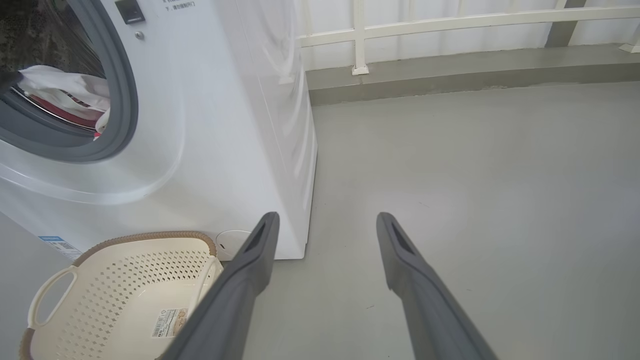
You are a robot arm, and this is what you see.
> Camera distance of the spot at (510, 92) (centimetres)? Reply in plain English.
80.3 centimetres.
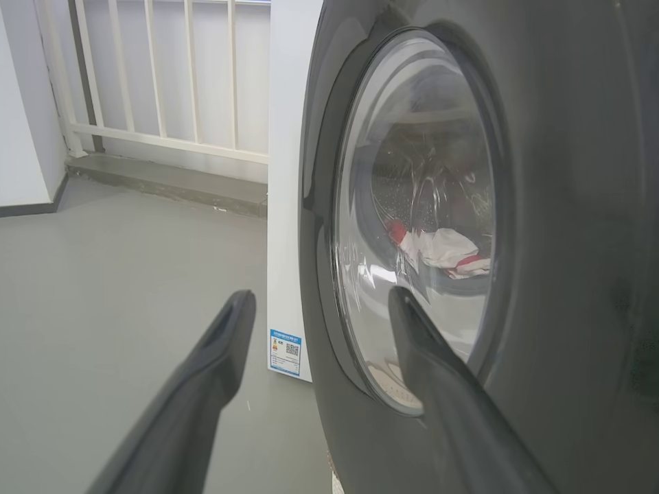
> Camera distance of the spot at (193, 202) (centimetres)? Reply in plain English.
119.8 centimetres.
